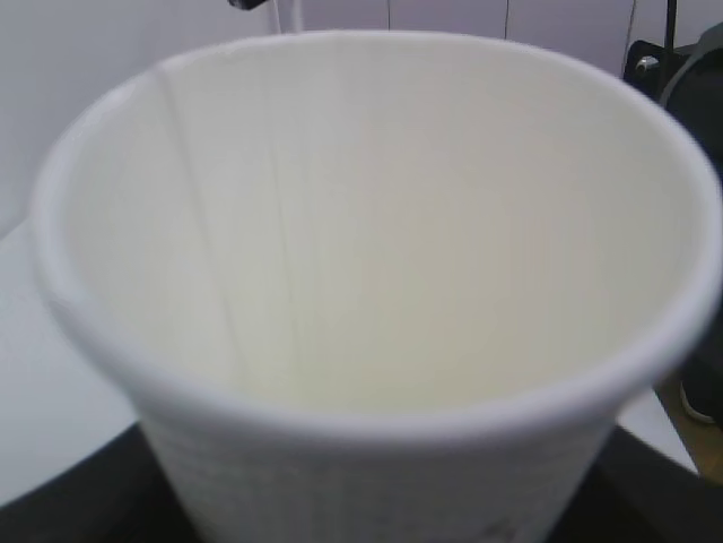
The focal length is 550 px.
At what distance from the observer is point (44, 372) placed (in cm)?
42.3

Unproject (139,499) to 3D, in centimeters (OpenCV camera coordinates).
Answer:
(-2.7, 3.0, 6.8)

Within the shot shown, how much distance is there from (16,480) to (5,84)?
1.379ft

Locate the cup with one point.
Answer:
(373, 227)

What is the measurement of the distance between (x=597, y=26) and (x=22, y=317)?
1.529 m

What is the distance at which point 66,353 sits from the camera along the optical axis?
44.1cm

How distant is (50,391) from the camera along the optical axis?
1.332 ft

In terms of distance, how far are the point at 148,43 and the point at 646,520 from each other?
30.67 inches

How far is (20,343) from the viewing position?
0.454 meters

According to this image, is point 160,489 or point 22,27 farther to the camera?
point 22,27

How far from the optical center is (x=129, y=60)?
697mm

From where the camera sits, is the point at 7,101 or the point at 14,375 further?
the point at 7,101

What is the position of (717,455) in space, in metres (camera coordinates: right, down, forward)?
(0.654, 0.371, 1.028)

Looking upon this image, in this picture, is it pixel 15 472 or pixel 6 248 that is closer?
pixel 15 472

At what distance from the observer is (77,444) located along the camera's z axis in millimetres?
365

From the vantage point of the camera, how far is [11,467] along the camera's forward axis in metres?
0.351

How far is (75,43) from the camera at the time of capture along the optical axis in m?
0.633
